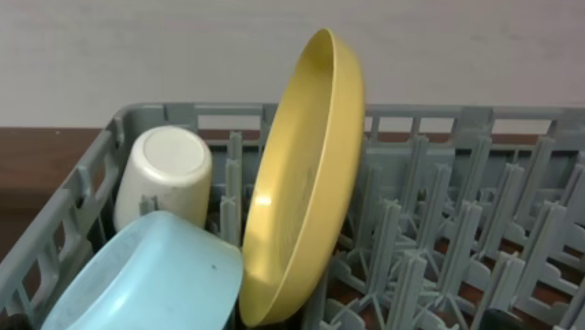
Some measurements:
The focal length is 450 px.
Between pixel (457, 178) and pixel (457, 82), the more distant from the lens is pixel (457, 82).
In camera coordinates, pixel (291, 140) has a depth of 354 millimetres.
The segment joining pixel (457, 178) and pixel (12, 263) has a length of 395 millimetres.
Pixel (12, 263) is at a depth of 207 millimetres.
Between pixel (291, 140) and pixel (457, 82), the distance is 346 millimetres.
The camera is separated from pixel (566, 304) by 322 millimetres.
